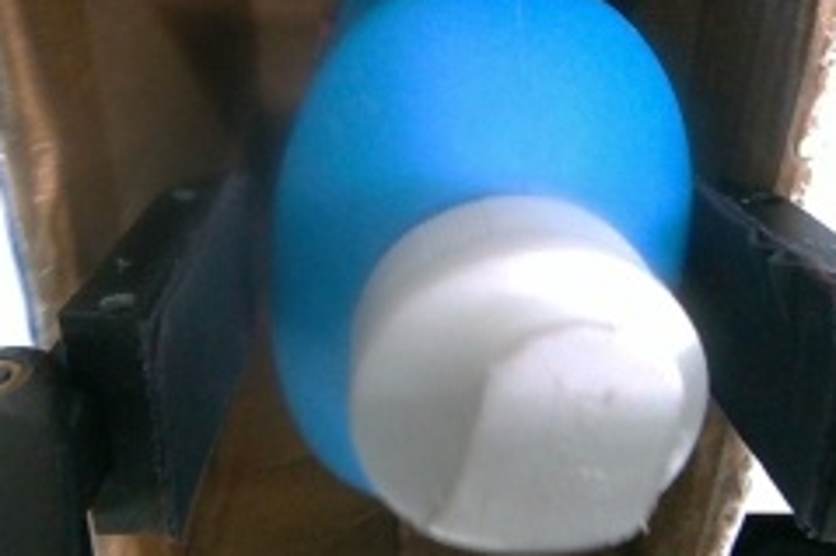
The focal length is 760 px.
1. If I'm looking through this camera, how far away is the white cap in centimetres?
5 centimeters.
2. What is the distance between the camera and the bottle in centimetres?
5 centimeters.
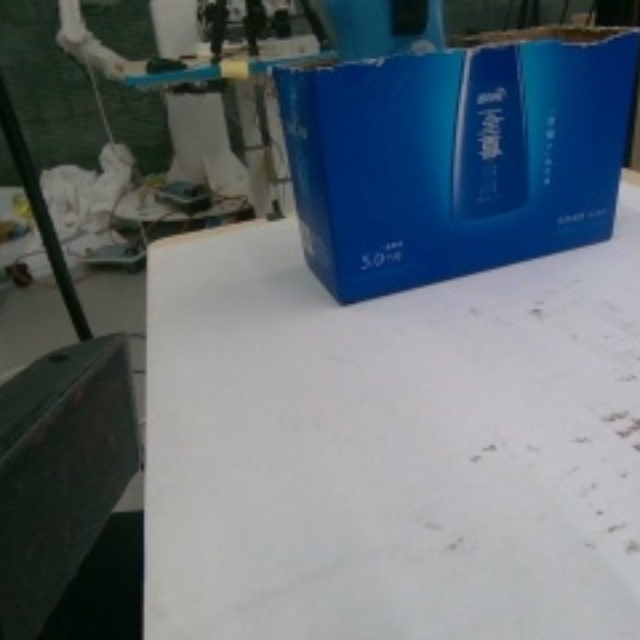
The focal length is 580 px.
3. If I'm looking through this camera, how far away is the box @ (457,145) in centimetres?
41 centimeters.
